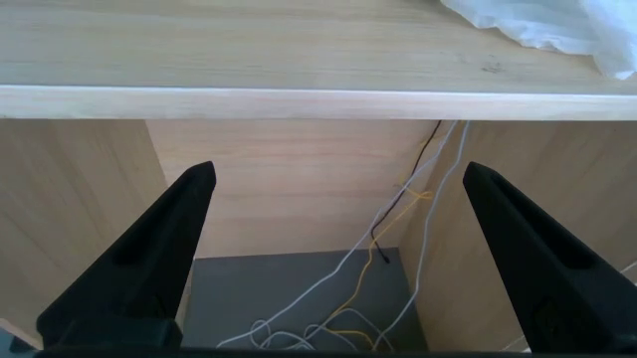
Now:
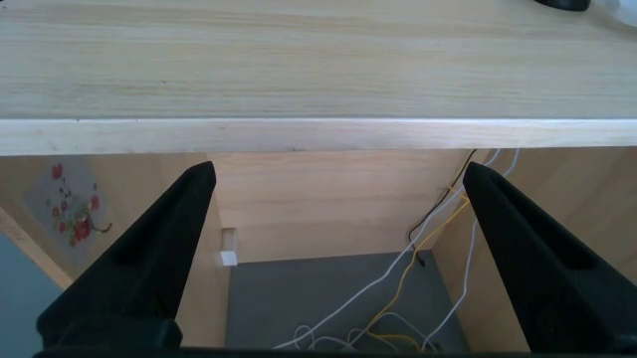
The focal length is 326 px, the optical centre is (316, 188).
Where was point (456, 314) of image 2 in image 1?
[415, 312]
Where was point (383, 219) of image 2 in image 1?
[342, 215]
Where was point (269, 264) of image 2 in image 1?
[232, 258]
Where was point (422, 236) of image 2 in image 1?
[385, 233]
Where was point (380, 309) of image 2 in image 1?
[339, 305]
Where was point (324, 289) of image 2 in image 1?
[285, 284]
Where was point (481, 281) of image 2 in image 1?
[435, 279]
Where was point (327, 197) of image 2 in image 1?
[281, 192]
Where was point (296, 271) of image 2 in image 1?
[258, 266]
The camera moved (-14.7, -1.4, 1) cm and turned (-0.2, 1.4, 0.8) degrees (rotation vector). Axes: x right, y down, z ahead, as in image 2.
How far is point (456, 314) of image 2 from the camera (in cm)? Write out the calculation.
Same point in image 1: (415, 312)
Lens distortion: small
Corrected for the turn = (415, 312) rotated by (0.2, -1.4, -0.8) degrees = (408, 308)
Disparity in x = 408 - 456 = -48 px
Pixels from centre = 408 - 316 = 92 px
Depth = (focal length × move right - pixels from centre × move ahead) / disparity = (326 × (-14.7) - 92 × 1) / (-48) = (-4792.2 - 92) / (-48) = -4884.2 / (-48) = 101.8 cm
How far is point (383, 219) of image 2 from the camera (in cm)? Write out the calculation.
Same point in image 1: (342, 215)
Lens distortion: small
Corrected for the turn = (342, 215) rotated by (0.2, -1.4, -0.8) degrees = (334, 214)
Disparity in x = 334 - 383 = -49 px
Pixels from centre = 334 - 316 = 18 px
Depth = (focal length × move right - pixels from centre × move ahead) / disparity = (326 × (-14.7) - 18 × 1) / (-49) = (-4792.2 - 18) / (-49) = -4810.2 / (-49) = 98.2 cm
